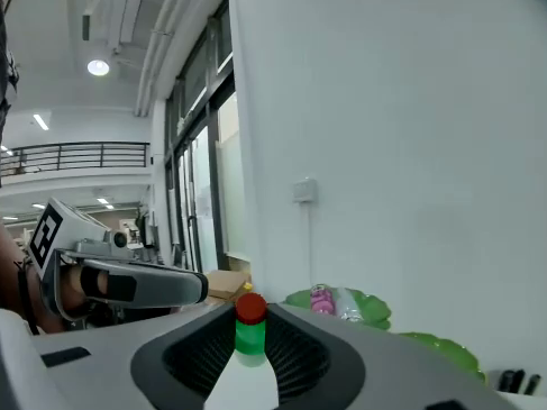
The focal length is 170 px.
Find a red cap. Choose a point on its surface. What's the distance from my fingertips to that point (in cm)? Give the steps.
Where the fingertips would meet: pixel (241, 302), depth ≈ 10.7 cm
Red cap: pixel (249, 306), depth ≈ 10.2 cm
Forward = object depth - fingertip depth = 10.2 - 10.7 = -0.5 cm
Right of the fingertips ≈ 0.6 cm
Down from the fingertips ≈ 0.1 cm
Total distance = √(forward² + right² + down²) = √((-0.5)² + 0.6² + 0.1²) = 0.8 cm
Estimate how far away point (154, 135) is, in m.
3.762
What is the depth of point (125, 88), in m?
3.633
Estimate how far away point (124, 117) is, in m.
4.019
